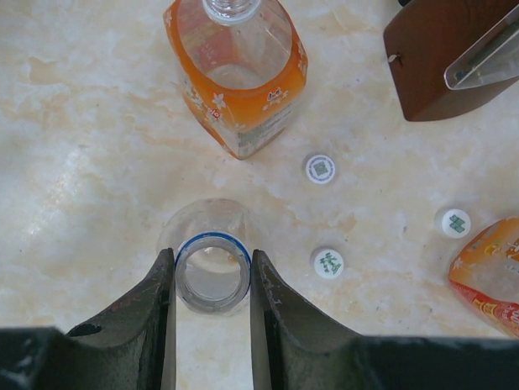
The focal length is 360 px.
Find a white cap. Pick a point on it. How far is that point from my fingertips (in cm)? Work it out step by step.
Where the fingertips would meet: at (218, 254), depth: about 14.9 cm
White cap: at (320, 167), depth: about 35.5 cm
Forward = object depth - fingertip depth = 35.5 - 14.9 = 20.6 cm
Right of the fingertips: about 9.4 cm
Down from the fingertips: about -5.6 cm
Total distance = sqrt(forward^2 + right^2 + down^2) = sqrt(20.6^2 + 9.4^2 + (-5.6)^2) = 23.3 cm
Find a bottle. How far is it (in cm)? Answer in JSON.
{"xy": [233, 39], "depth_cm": 20.4}
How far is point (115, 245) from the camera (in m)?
0.362
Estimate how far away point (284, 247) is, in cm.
36.1
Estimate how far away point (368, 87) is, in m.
0.371
